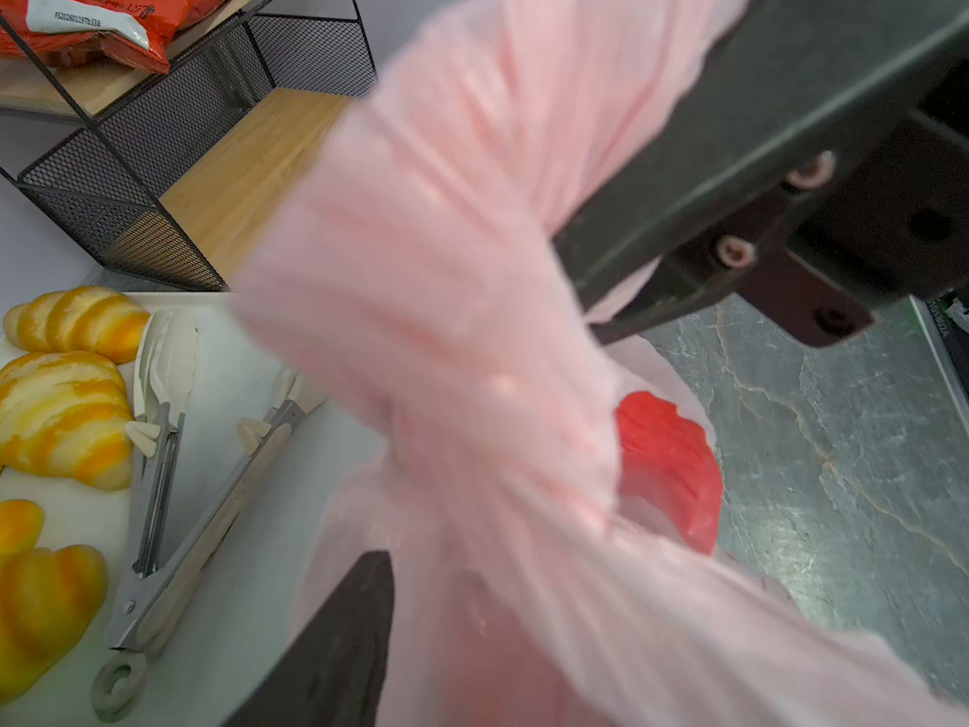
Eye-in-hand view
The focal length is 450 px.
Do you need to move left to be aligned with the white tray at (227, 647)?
Yes
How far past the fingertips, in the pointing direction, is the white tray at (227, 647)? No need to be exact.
9 cm
